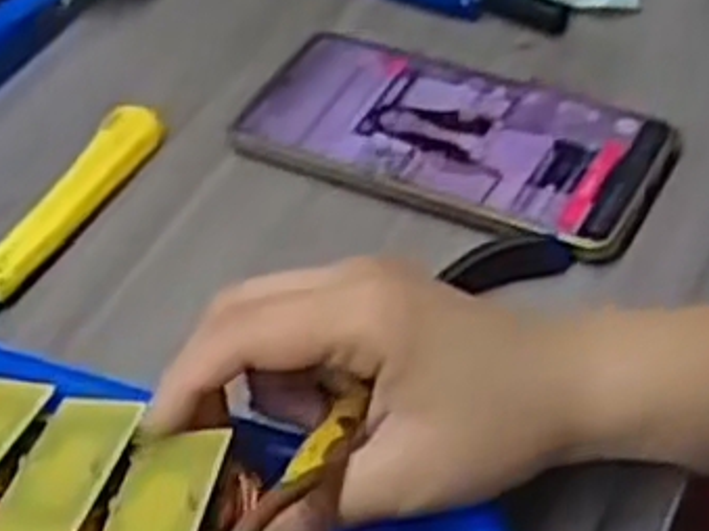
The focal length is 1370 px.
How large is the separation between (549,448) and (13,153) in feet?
0.90

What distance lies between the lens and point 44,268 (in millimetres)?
513

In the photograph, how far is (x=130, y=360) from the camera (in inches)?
19.74

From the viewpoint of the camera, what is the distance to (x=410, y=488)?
1.224ft

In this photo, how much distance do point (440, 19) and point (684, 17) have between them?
10.9 cm

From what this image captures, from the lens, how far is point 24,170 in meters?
0.55

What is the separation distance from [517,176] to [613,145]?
0.04 metres

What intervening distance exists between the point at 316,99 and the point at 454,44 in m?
0.08

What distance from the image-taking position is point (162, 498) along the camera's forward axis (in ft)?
1.20

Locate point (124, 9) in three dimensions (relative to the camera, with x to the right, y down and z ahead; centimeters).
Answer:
(-10.8, -12.0, 64.0)

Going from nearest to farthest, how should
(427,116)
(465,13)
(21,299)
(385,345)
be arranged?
(385,345) → (21,299) → (427,116) → (465,13)

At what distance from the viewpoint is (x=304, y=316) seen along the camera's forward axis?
0.37 meters

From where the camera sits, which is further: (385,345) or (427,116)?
(427,116)

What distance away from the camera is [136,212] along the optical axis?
21.17 inches

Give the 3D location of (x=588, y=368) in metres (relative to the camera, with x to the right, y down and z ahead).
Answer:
(0.067, 0.030, 0.395)

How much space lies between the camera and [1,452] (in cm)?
37.8

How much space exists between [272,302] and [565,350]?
3.45 inches

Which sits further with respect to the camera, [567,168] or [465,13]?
[465,13]

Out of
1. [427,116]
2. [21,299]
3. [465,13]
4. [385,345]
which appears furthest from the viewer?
[465,13]

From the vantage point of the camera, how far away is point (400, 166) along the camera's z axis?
20.95 inches

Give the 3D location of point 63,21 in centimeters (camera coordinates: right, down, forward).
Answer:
(-13.5, -11.3, 63.0)

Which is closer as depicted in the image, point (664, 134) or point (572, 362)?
point (572, 362)

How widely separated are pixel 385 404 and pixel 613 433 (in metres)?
0.07
